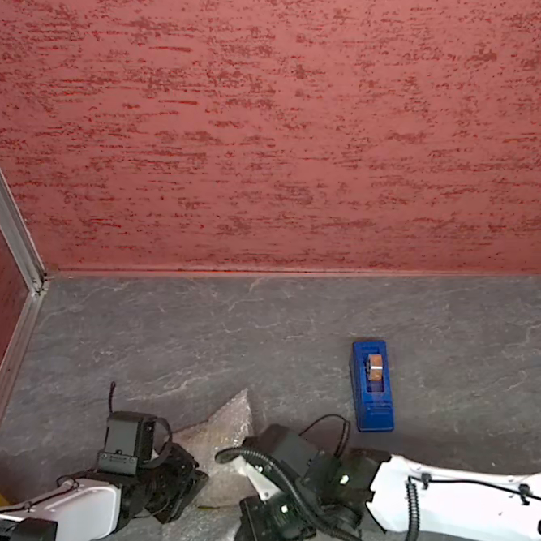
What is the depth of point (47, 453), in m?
0.974
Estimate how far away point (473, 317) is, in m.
1.170
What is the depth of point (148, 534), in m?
0.891
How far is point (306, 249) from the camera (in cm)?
121.6
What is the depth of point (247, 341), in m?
1.131
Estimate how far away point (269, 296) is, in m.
1.204
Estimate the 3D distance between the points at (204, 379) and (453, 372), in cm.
45.9
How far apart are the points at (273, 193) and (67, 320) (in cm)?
47.9
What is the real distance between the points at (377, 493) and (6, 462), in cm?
67.2
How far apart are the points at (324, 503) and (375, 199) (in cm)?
66.5
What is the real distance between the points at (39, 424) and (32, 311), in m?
0.309
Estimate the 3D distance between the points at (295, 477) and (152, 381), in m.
0.496
